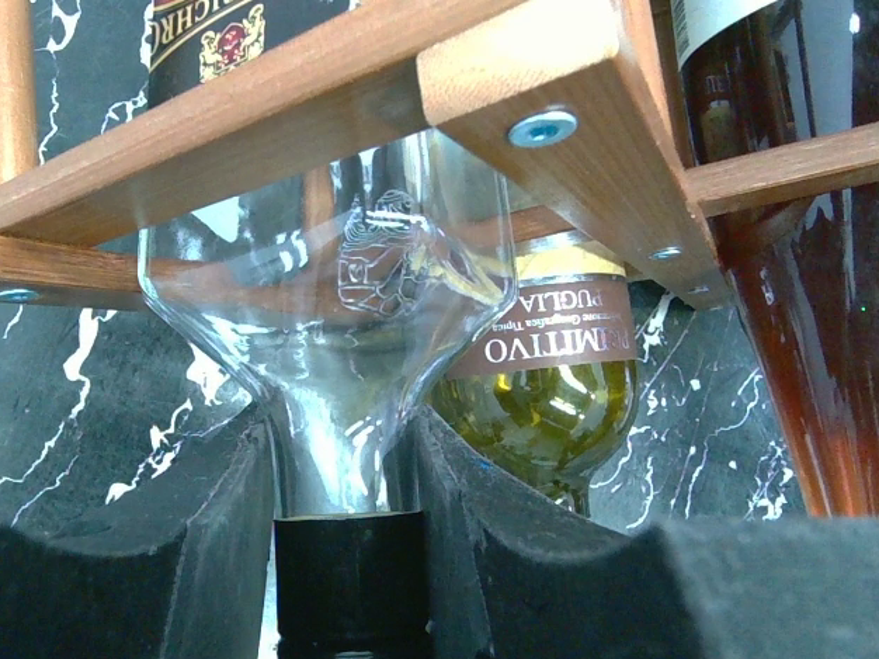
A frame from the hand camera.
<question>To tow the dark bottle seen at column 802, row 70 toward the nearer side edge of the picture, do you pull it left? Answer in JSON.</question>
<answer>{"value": "no"}</answer>
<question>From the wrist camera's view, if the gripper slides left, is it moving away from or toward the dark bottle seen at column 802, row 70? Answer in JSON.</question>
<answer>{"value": "away from"}</answer>
